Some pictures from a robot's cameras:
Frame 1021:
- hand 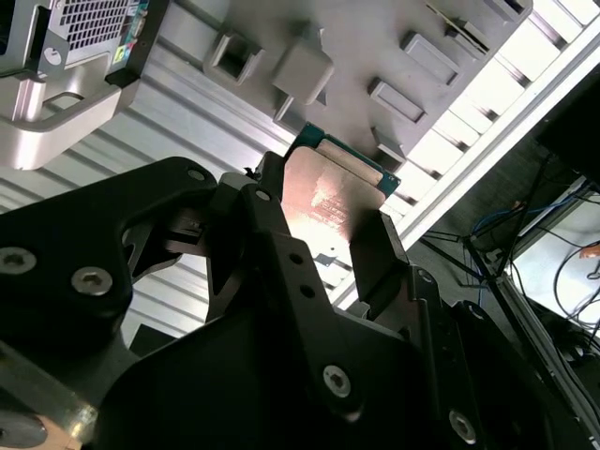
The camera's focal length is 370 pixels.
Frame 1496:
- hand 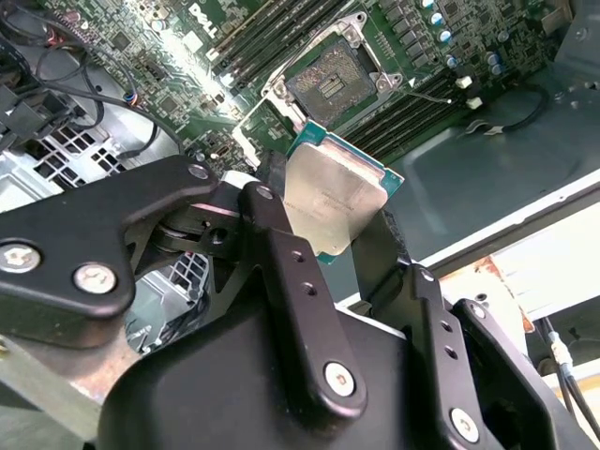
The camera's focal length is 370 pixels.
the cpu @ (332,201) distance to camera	15.0 centimetres
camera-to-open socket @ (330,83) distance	30.7 centimetres
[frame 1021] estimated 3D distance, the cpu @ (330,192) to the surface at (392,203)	30.0 centimetres
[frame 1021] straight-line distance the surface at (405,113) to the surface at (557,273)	138.3 centimetres
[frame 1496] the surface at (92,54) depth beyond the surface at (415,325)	20.3 centimetres
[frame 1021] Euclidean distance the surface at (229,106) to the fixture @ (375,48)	14.8 centimetres
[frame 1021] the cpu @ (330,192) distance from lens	14.5 centimetres
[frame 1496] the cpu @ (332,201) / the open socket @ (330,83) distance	19.0 centimetres
